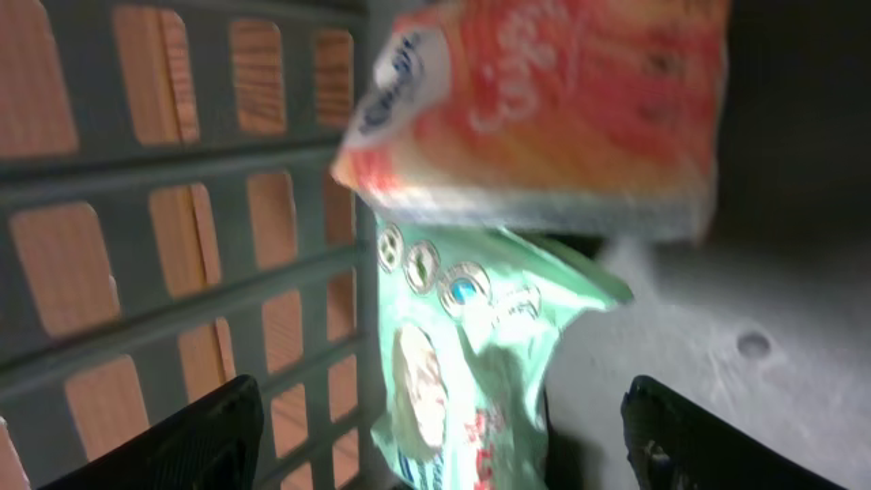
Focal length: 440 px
Operator: What is the bag at pixel (534, 124)'s position relative to the fingertips, in the tool frame?
A) right: 1.7 centimeters / down: 5.8 centimeters / forward: 0.4 centimeters
B) right: 1.7 centimeters / up: 5.8 centimeters / forward: 0.4 centimeters
Robot: B
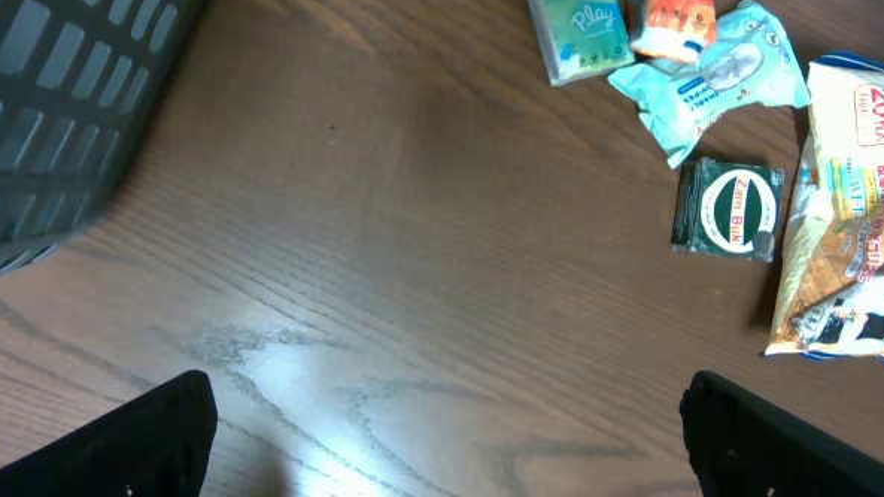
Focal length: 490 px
Operator: What is the snack bag at pixel (747, 72)'s position relative to the fingertips, in the tool frame?
A) left: 19.3 centimeters / down: 2.7 centimeters / forward: 24.8 centimeters
B) right: 19.3 centimeters / down: 2.7 centimeters / forward: 24.8 centimeters
C) right: 19.3 centimeters / up: 2.7 centimeters / forward: 24.8 centimeters
D) left: 19.3 centimeters / up: 2.7 centimeters / forward: 24.8 centimeters
Robot: C
